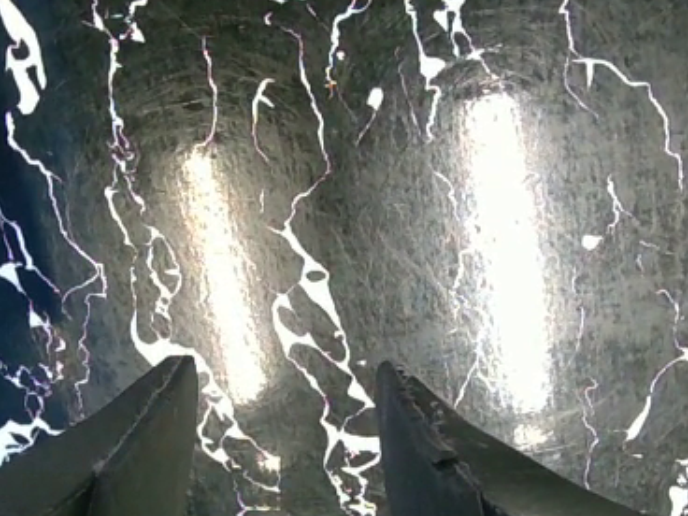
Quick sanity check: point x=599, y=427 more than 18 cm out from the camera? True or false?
true
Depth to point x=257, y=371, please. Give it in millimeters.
It's 275 mm away.
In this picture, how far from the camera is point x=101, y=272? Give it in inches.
Estimated at 10.5 in.
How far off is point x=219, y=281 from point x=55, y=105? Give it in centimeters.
Around 8.5 cm.
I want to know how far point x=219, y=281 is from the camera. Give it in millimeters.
It's 267 mm away.
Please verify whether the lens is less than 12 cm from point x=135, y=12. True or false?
false
